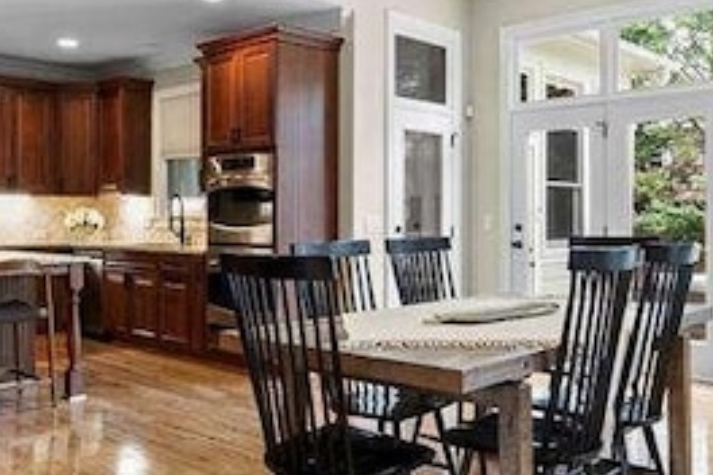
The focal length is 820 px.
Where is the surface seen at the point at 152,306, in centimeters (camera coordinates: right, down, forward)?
(-174, 58, 690)

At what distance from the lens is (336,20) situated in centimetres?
595

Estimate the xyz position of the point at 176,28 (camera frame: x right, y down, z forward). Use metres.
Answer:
(-1.47, -1.71, 6.60)

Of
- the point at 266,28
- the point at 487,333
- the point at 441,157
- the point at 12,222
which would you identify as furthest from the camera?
the point at 12,222

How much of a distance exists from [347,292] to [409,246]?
0.45 meters

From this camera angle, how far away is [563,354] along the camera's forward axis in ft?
8.47

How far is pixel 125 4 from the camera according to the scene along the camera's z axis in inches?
226

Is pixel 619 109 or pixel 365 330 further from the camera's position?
pixel 619 109

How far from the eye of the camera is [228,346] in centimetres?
291

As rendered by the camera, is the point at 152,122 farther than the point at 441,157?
Yes

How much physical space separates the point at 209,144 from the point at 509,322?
3677mm

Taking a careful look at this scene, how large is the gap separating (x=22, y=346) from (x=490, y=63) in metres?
4.15

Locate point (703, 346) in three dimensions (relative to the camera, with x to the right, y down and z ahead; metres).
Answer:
(2.38, 0.75, 5.88)

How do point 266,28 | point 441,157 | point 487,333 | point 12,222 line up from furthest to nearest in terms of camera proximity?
point 12,222 > point 441,157 > point 266,28 > point 487,333

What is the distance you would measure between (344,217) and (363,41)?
1.29 m

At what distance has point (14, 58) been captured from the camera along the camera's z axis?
801 centimetres

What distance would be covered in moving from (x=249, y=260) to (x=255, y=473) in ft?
5.81

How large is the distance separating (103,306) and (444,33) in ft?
12.8

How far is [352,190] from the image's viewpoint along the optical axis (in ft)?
19.6

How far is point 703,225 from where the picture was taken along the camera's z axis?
571 centimetres

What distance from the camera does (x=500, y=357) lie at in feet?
8.08

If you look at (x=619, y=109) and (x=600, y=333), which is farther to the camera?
(x=619, y=109)

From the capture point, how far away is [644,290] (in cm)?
276
